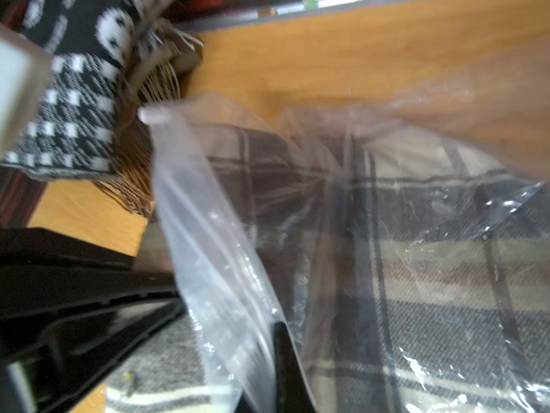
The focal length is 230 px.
From where this photo was taken, how far away is pixel (536, 74)?
A) 0.341 m B) 0.225 m
-> B) 0.225 m
Where along the depth axis is pixel (61, 22), counting from the camera?
A) 0.942 m B) 1.702 m C) 0.522 m D) 0.289 m
-> D) 0.289 m
Quick one: depth of pixel (451, 19)?
A) 0.273 m B) 0.475 m
-> A) 0.273 m
What's the distance between pixel (65, 34) and pixel (499, 36)?
A) 0.856 m B) 0.298 m C) 0.505 m D) 1.451 m
-> C) 0.505 m
Say whether pixel (114, 140) is located less than 0.43 m from the camera that shot this.
A) Yes B) No
-> A) Yes
Compute the norm of the vector from pixel (451, 19) to pixel (80, 111).
A) 0.453 m B) 0.271 m
-> A) 0.453 m
